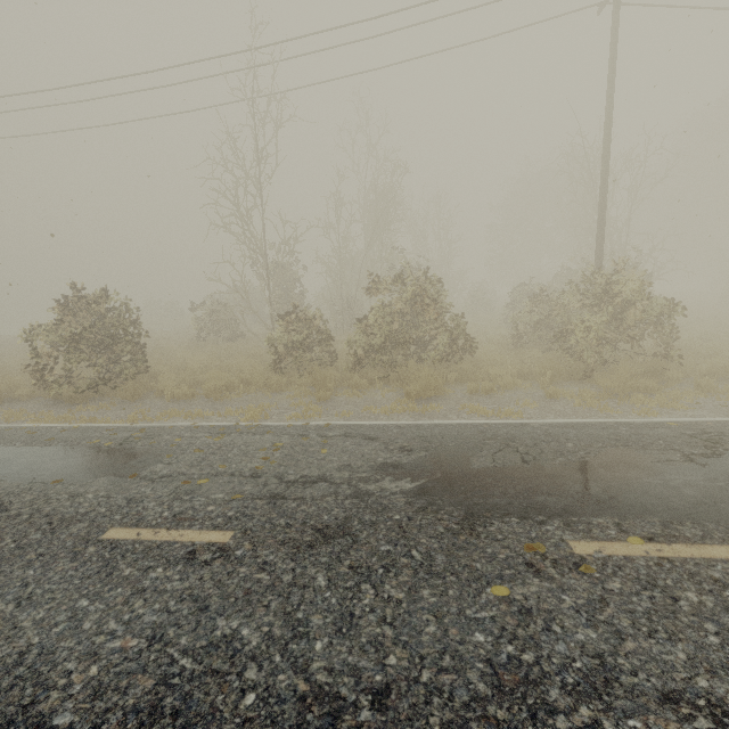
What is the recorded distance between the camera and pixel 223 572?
11.4ft

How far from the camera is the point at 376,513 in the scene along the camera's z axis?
13.9 ft

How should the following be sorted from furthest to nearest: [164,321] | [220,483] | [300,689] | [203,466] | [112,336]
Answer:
[164,321], [112,336], [203,466], [220,483], [300,689]

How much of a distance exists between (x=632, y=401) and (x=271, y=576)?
827 centimetres

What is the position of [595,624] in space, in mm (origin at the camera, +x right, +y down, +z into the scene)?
(1745, 1969, 2758)

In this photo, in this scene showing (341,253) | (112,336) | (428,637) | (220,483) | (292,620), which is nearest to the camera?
(428,637)

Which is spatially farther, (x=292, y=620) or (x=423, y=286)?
(x=423, y=286)

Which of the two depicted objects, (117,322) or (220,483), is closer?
(220,483)

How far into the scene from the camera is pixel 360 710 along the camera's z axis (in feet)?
7.55

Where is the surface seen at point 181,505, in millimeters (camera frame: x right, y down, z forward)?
(-2314, 1780, 4613)

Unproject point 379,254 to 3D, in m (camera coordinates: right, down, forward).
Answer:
(0.83, -5.92, 19.62)

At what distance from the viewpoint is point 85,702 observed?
2.44 m

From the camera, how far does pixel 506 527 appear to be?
3861mm

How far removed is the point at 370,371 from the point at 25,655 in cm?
958

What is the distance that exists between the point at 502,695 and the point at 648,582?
5.67 feet

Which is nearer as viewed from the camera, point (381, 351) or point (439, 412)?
point (439, 412)

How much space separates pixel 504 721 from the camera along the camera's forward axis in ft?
7.22

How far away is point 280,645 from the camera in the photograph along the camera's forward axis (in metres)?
2.74

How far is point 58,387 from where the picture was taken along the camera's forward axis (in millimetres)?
10594

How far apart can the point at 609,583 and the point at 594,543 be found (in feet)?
1.62

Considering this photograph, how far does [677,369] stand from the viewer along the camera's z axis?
10016 mm

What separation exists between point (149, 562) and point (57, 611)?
73 centimetres
